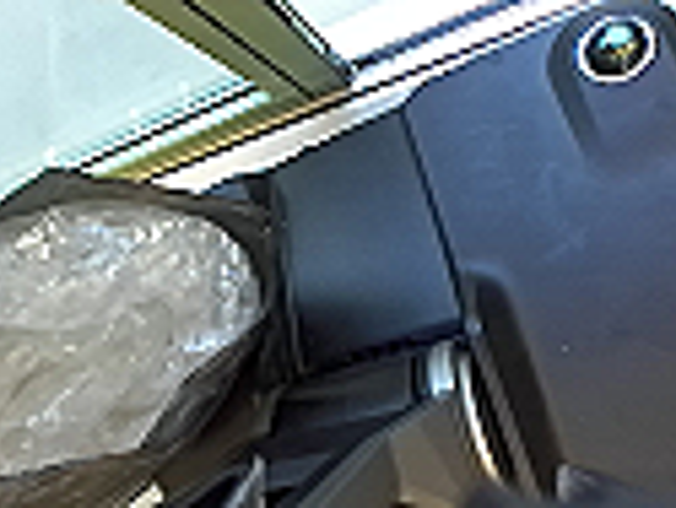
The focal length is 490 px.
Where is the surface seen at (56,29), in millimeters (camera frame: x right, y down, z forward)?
(-571, -458, 1007)

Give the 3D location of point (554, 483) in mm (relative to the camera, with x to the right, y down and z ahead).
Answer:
(175, 186, 390)

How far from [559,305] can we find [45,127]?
1.128 metres

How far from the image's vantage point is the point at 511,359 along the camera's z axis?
37.6 centimetres

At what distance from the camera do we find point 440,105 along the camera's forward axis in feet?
1.455

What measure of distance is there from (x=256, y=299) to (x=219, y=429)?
96mm

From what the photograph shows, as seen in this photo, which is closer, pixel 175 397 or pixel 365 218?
pixel 175 397

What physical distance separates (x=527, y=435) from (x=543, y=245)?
0.146 m

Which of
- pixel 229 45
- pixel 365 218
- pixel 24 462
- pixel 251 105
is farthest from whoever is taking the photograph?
pixel 251 105

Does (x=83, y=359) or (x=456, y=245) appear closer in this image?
(x=83, y=359)

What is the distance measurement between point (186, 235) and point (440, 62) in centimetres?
50.9

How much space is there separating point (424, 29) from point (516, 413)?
1.860ft

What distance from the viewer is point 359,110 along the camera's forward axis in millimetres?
755

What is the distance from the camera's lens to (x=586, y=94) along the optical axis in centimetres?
38.6

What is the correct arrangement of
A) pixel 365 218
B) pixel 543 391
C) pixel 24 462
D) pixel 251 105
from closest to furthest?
pixel 24 462, pixel 543 391, pixel 365 218, pixel 251 105

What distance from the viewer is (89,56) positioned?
40.92 inches

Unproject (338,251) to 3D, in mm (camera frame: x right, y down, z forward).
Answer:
(0, -3, 505)

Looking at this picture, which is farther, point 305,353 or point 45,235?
point 305,353

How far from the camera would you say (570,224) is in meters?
0.380

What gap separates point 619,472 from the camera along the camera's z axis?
343mm

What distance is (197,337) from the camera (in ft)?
1.115

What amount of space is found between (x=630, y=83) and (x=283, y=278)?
14.37 inches

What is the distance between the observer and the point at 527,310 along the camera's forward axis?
38.0cm
